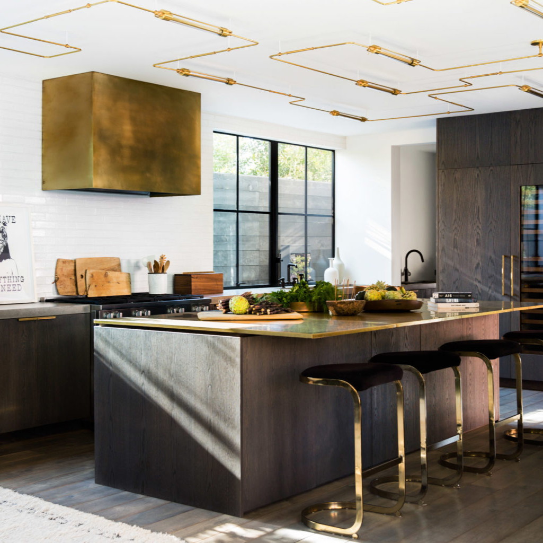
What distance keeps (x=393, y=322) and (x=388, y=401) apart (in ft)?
3.23

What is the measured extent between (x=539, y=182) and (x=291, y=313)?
4224mm

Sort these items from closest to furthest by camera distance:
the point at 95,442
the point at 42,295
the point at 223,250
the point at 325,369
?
the point at 325,369 < the point at 95,442 < the point at 42,295 < the point at 223,250

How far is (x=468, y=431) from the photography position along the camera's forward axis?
213 inches

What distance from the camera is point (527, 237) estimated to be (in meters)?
7.47

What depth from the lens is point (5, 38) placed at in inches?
192

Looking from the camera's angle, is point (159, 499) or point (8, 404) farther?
point (8, 404)

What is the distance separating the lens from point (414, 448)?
4.89 meters

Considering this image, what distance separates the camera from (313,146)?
29.5 ft

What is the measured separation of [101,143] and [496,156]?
4.08 metres

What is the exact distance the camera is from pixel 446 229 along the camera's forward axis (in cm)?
797

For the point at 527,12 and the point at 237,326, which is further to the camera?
the point at 527,12

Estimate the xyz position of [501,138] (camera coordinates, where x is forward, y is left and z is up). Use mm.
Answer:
(7543, -2344, 1350)

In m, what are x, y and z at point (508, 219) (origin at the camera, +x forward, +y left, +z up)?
(7.56, -2.41, 0.53)

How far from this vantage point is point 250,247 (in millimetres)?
8312

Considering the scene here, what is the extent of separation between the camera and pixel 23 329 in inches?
203

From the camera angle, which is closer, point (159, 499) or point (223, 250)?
point (159, 499)

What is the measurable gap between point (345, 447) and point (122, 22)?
2875mm

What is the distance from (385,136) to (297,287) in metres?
4.71

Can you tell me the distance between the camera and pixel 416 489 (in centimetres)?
402

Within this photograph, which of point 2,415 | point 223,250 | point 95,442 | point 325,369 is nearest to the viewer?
point 325,369

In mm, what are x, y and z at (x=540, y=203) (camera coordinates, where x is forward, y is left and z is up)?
(7383, -2674, 672)

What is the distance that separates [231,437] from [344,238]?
19.9 feet
